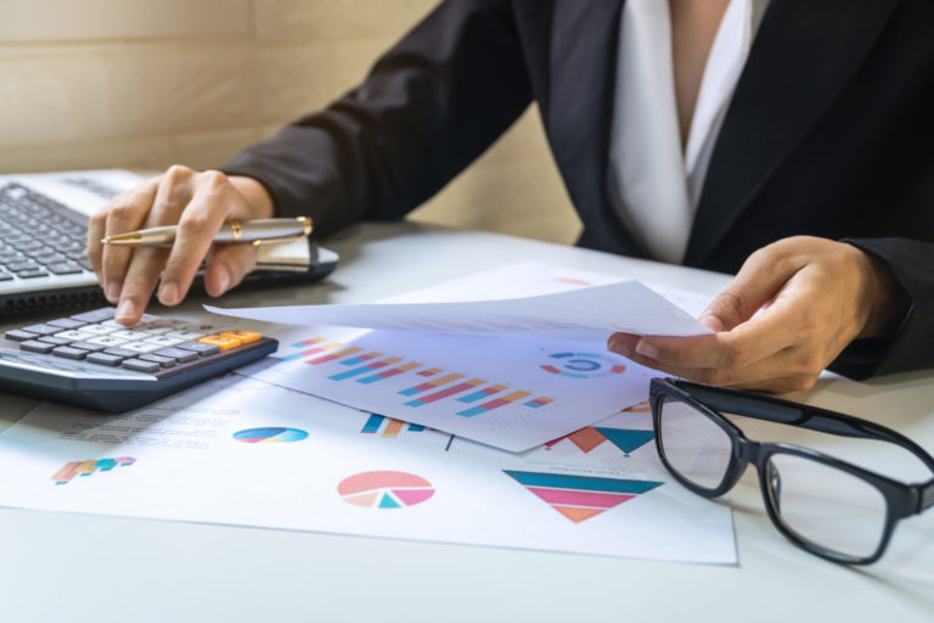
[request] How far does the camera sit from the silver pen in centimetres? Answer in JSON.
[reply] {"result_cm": 81.3}
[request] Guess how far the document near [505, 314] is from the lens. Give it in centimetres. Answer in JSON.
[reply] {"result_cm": 65.6}
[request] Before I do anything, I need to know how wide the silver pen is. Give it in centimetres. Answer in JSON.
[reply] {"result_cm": 0.9}
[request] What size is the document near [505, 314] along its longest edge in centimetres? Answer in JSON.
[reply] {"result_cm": 23.8}
